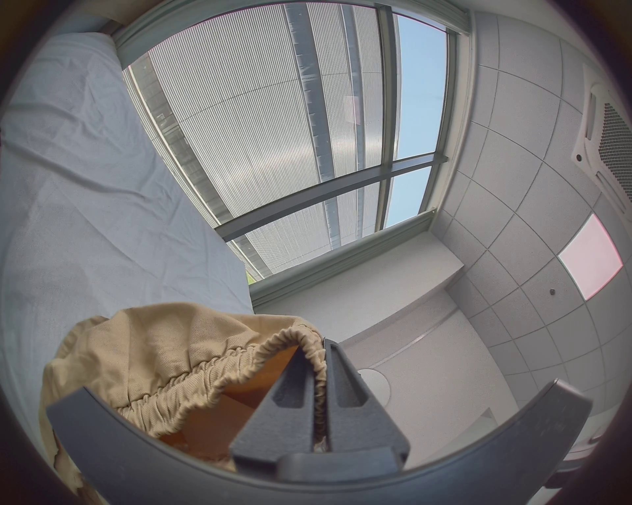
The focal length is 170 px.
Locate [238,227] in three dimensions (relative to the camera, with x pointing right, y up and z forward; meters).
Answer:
(-0.624, 0.211, 1.291)

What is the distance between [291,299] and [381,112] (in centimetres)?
213.8

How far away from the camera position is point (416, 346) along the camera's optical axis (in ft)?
6.857

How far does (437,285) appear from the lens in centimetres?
192.0

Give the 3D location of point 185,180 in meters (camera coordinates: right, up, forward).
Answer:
(-0.867, 0.483, 0.913)

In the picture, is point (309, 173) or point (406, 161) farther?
point (406, 161)

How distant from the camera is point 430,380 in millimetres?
1750

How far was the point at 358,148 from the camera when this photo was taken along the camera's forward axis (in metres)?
1.315

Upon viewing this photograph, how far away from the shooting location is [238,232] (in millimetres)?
1289

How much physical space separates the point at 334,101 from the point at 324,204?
0.838 m

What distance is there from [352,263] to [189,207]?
1.800m

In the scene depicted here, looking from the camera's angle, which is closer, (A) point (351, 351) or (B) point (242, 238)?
(B) point (242, 238)

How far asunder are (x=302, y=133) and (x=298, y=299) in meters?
1.712

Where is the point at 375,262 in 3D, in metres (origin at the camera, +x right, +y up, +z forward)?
(0.796, -0.120, 2.217)

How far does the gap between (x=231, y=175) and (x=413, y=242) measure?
2439mm

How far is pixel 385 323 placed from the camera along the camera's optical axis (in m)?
2.016

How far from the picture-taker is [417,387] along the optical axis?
1.737m

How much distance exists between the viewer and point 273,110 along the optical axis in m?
0.867

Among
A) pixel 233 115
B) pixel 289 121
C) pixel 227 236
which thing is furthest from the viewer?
pixel 227 236

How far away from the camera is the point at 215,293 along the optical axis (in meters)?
0.829

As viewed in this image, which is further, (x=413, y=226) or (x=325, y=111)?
(x=413, y=226)

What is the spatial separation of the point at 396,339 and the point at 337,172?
2.358 meters

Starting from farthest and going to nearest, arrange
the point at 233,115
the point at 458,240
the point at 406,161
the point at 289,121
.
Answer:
the point at 458,240 > the point at 406,161 > the point at 289,121 > the point at 233,115
